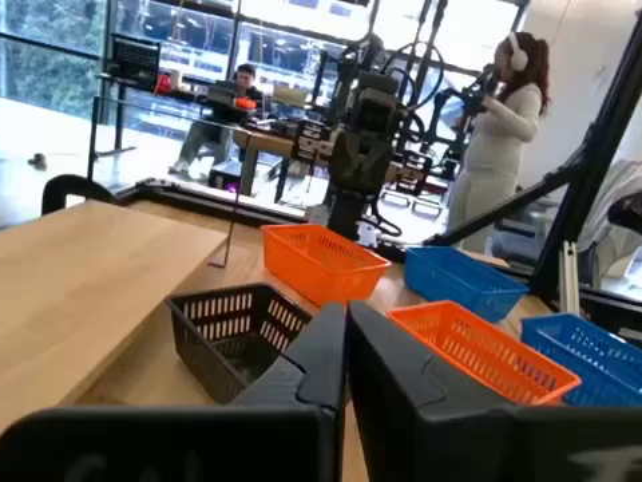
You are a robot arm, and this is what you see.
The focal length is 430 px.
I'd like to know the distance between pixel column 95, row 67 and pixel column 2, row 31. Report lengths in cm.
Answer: 95.4cm
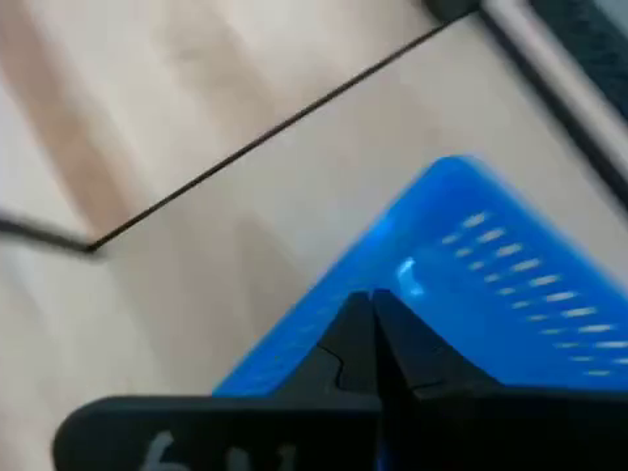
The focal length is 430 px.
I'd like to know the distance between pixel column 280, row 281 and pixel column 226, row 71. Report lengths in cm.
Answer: 13.5cm
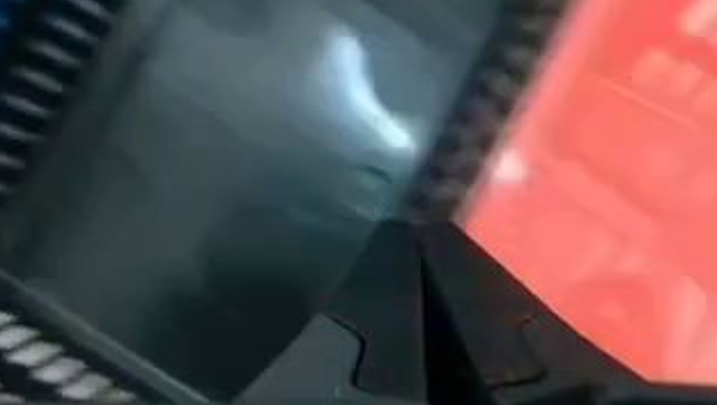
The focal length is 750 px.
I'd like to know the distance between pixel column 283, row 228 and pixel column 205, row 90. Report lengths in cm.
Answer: 4.2cm
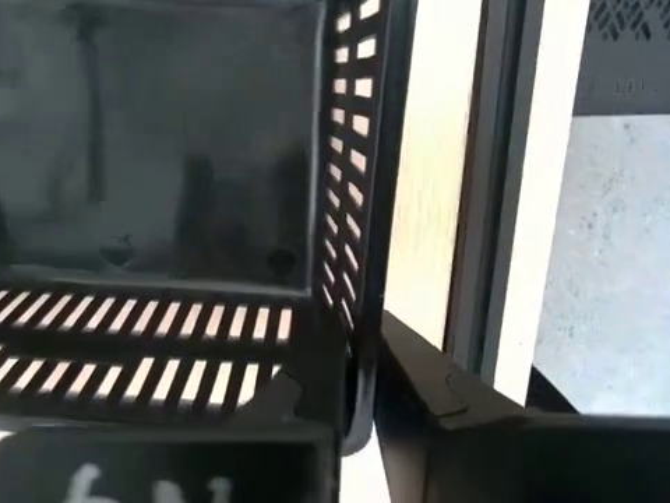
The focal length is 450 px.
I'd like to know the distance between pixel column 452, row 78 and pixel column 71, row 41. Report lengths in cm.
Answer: 11.9cm
